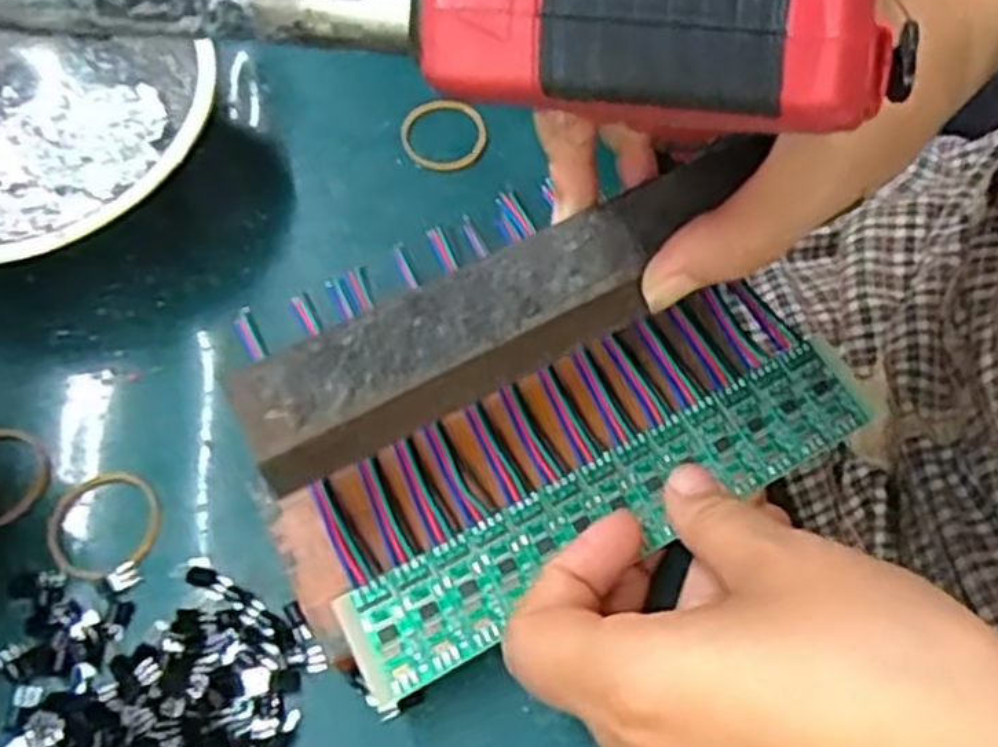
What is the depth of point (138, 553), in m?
0.280
